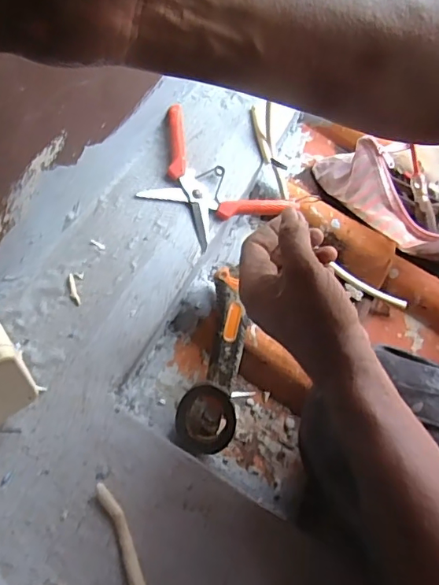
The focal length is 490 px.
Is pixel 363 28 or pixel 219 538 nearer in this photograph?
pixel 363 28

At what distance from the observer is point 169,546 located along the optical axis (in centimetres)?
40.2

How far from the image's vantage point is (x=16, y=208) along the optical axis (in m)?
0.374

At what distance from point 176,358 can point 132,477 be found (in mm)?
146

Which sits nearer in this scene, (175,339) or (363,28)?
(363,28)

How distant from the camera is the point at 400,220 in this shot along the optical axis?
574mm

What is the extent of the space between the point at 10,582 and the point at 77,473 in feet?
0.232

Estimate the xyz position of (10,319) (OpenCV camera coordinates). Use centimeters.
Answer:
(-17.6, 2.0, 42.2)

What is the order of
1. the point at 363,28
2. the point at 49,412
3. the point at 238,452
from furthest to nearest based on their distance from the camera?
the point at 238,452 → the point at 49,412 → the point at 363,28

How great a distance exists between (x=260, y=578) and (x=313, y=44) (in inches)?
14.73

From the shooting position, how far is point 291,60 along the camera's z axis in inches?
9.39

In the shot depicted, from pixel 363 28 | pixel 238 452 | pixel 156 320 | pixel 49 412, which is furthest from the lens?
pixel 238 452

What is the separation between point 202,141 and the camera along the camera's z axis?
54.3 centimetres

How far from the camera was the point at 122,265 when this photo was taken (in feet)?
1.556

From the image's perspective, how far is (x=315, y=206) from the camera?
0.605 m

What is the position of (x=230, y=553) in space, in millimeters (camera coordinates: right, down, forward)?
(7, 187, 415)

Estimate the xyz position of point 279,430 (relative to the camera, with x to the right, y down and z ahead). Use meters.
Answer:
(0.059, 0.131, 0.531)

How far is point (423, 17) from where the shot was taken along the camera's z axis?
245mm

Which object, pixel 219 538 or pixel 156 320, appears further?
pixel 156 320

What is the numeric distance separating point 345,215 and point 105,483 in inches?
15.94

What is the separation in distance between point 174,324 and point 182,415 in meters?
0.096

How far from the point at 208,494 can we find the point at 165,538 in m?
0.045

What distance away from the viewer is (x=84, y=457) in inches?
15.97
